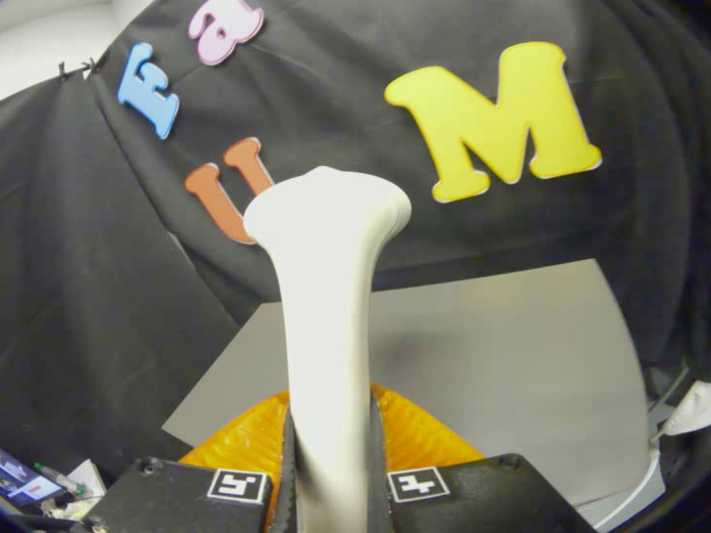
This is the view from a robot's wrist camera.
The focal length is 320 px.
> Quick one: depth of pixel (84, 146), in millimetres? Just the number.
650
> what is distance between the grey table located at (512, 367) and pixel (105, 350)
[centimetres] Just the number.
108.3
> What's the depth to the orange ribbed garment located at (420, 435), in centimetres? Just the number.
9.6
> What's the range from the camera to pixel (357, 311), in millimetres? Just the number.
139
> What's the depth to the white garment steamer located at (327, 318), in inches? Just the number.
5.2
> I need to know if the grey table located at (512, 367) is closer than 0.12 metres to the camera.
No.
